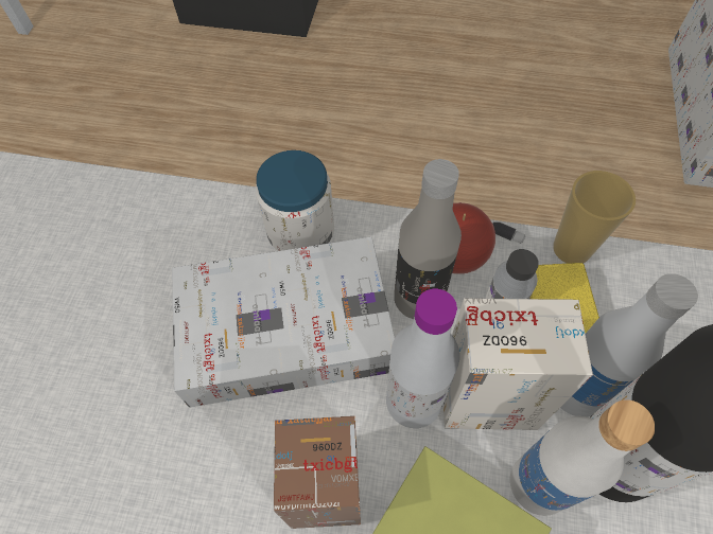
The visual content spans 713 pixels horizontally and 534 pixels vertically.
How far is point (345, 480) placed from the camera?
0.47 m

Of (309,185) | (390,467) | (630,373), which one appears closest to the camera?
(630,373)

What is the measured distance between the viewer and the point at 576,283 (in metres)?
0.66

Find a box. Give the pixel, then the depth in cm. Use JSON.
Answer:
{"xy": [316, 473], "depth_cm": 46.9}

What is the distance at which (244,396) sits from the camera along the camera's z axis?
629mm

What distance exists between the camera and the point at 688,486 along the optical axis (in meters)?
0.58

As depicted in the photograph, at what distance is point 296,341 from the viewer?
1.978 feet

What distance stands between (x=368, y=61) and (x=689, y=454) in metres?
1.61

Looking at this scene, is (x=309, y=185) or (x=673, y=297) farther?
(x=309, y=185)

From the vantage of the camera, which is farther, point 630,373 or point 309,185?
point 309,185

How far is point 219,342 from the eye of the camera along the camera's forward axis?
1.979 feet

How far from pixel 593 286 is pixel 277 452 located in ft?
1.41

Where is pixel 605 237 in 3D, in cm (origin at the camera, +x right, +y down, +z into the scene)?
(27.7, -3.2, 65.2)

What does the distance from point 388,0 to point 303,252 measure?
158.8cm

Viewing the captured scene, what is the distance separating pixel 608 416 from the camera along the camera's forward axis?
1.272ft

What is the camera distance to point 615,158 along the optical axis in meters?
1.61

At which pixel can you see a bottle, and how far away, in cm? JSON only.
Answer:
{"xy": [428, 238], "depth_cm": 54.2}

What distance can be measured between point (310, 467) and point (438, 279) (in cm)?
22.9

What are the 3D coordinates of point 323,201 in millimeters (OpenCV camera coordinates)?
(-37, -73, 652)
